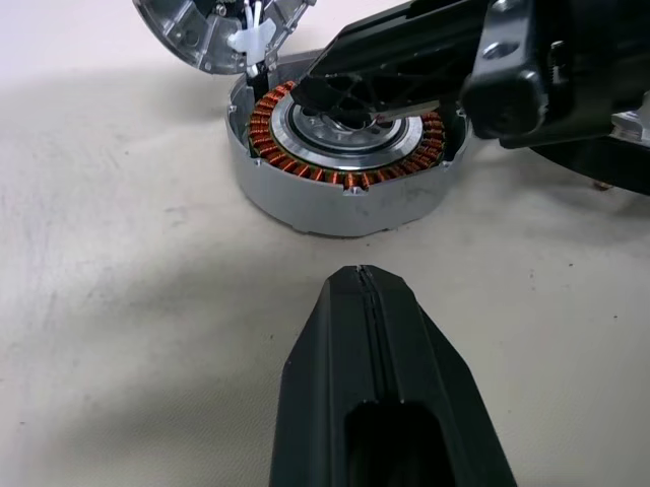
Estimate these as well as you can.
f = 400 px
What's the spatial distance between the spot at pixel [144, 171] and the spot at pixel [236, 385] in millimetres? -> 101 mm
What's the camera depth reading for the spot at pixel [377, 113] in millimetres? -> 144 mm
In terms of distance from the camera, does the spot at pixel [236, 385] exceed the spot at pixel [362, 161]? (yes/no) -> no
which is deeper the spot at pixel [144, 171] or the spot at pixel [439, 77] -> the spot at pixel [144, 171]
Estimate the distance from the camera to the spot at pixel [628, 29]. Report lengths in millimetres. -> 74 mm
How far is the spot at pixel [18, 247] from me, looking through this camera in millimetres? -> 141 mm
